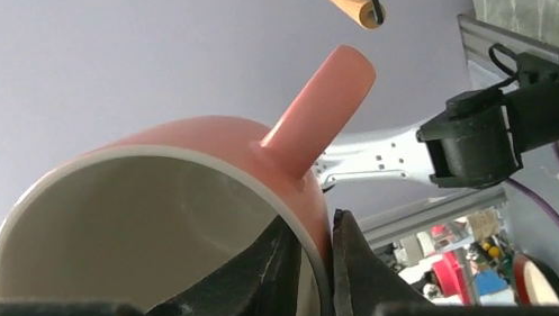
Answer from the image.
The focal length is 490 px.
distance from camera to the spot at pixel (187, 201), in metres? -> 0.166 m
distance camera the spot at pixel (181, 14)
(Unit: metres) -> 0.715 m
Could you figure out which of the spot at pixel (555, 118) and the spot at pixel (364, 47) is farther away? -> The spot at pixel (364, 47)
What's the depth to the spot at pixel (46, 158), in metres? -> 0.811 m
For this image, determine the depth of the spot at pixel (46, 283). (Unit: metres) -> 0.138 m
